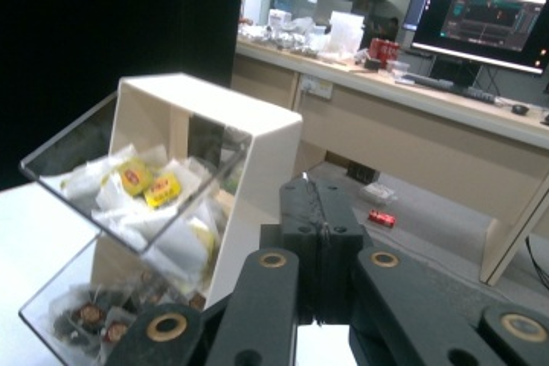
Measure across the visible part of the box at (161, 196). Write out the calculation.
Real size ≈ 26.4 cm
Endpoints: (19, 312), (275, 105)
Size in the image = √((275 − 19)² + (312 − 105)²) = 329 px
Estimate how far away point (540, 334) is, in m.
0.052
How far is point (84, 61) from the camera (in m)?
1.134
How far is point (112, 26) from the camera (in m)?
1.146
